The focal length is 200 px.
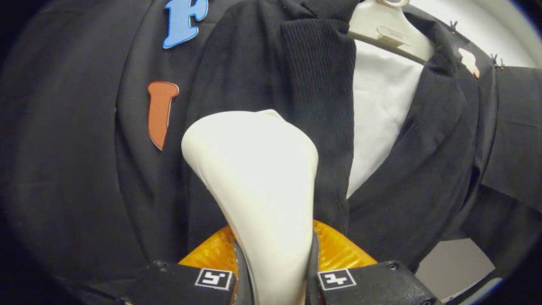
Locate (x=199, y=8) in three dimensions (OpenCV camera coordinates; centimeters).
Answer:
(-30.0, -64.5, 52.2)

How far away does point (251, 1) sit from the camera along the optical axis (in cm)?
15.9

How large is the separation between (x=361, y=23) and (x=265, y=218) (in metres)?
0.227

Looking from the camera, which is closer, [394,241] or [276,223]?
[276,223]

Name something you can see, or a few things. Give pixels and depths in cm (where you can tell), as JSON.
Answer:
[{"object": "white garment steamer", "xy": [257, 181]}, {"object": "cream hanger", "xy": [389, 23]}, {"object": "black corduroy jacket", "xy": [306, 102], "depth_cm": 14.8}]

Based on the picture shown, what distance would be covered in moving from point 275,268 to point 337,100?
0.478 ft

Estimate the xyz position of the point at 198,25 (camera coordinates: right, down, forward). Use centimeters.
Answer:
(-29.0, -55.0, 55.0)

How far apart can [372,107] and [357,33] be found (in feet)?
0.310

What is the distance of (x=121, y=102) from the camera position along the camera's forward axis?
600mm

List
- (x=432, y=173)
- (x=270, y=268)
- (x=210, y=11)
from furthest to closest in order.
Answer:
(x=210, y=11) > (x=432, y=173) > (x=270, y=268)

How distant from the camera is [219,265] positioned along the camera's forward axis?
0.261 feet

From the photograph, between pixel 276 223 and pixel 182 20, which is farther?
pixel 182 20

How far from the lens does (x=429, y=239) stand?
0.459ft

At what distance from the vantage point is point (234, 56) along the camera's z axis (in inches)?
6.29

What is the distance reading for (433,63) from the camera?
13.2 centimetres

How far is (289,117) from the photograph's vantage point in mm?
155

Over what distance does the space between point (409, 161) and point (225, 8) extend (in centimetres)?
81.2

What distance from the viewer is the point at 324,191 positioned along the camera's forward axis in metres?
0.152
